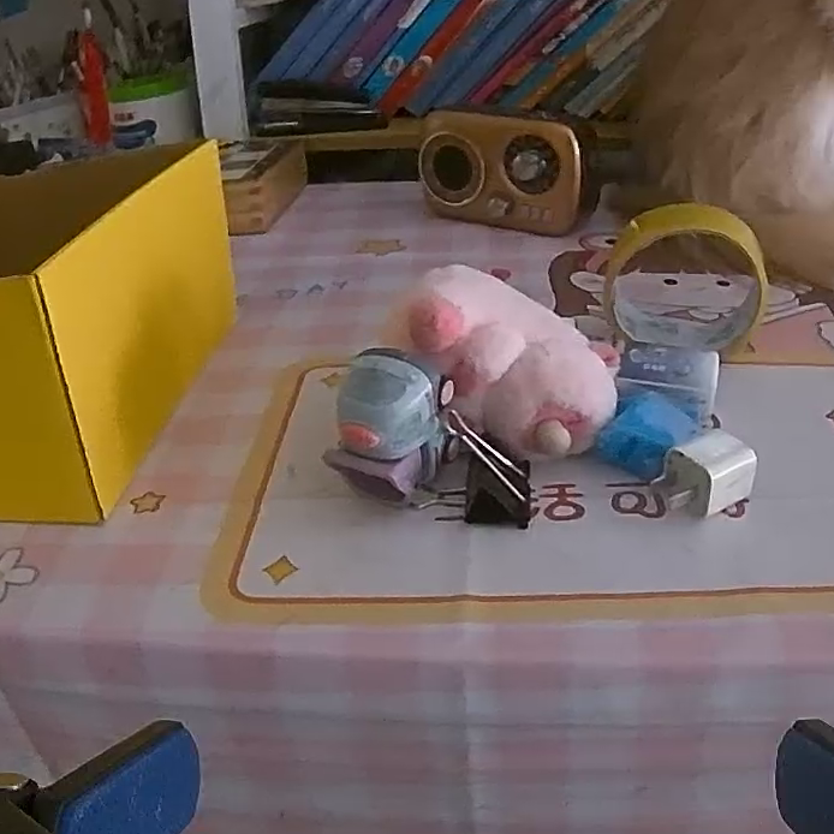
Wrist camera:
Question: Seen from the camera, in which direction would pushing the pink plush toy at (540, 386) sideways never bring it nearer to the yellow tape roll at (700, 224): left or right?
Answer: Left

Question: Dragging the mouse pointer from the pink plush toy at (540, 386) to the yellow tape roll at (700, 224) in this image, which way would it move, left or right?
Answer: Right

